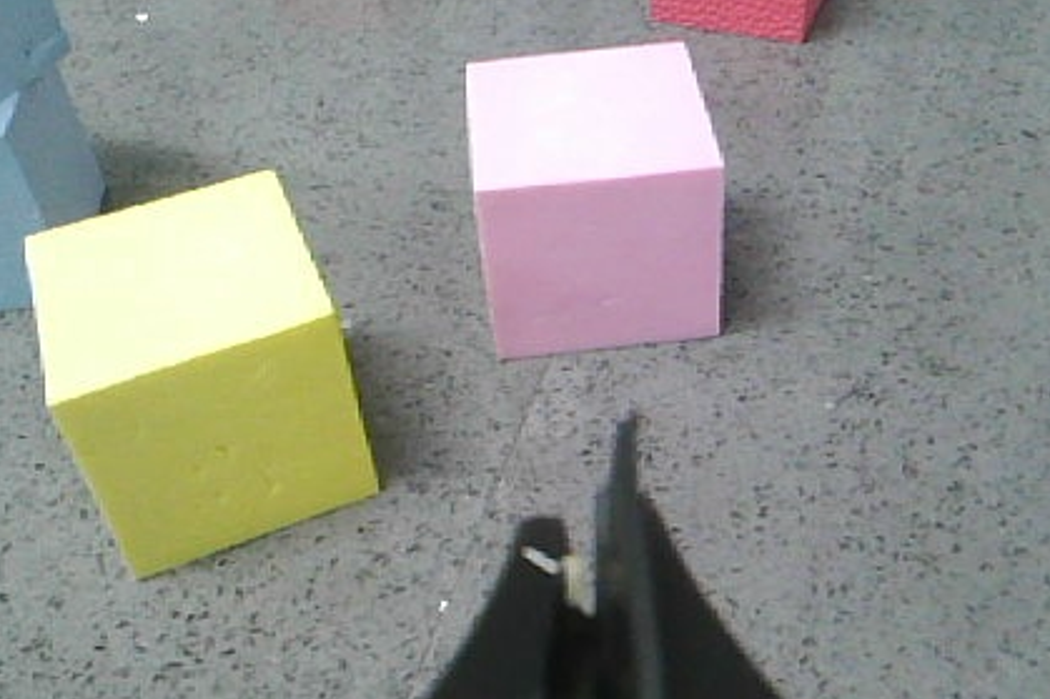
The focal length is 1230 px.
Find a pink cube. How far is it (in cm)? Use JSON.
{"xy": [595, 159], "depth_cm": 30.7}
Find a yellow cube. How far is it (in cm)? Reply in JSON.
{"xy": [194, 359], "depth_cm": 26.0}
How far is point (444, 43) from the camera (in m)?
0.471
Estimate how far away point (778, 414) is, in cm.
32.0
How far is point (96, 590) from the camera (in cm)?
29.0
